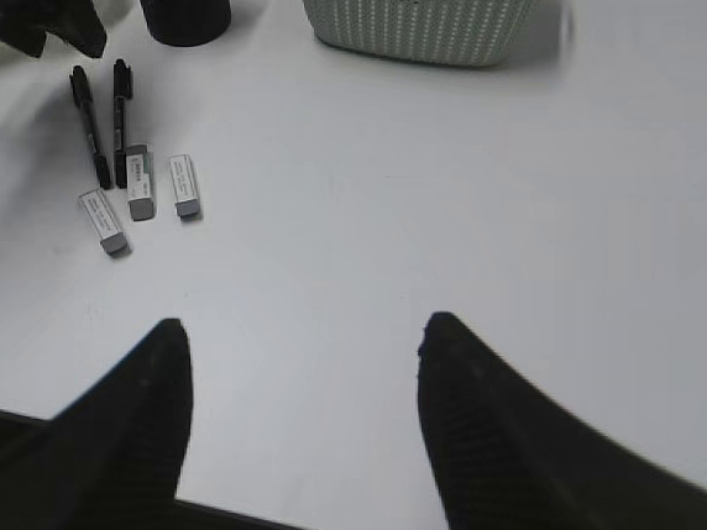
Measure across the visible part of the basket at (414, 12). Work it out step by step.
Actual span ≈ 17.1 cm
Edges: (308, 15), (528, 15)
Apparent span = 528 − 308 = 220 px
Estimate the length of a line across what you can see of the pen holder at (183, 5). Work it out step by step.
Actual span ≈ 7.2 cm
Edges: (142, 5), (229, 5)
Apparent span = 229 − 142 = 87 px
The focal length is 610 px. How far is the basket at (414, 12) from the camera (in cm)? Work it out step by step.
Depth = focal length × actual span ÷ apparent span = 610 × 17.1 ÷ 220 = 47.4 cm
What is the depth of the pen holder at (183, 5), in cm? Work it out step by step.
Depth = focal length × actual span ÷ apparent span = 610 × 7.2 ÷ 87 = 50.5 cm
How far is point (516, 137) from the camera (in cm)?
45.6
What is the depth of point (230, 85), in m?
0.496
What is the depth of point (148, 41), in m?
0.530
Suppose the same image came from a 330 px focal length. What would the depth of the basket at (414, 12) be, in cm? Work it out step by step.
Depth = focal length × actual span ÷ apparent span = 330 × 17.1 ÷ 220 = 25.7 cm
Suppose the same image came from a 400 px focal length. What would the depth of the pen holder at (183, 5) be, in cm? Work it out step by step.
Depth = focal length × actual span ÷ apparent span = 400 × 7.2 ÷ 87 = 33.1 cm
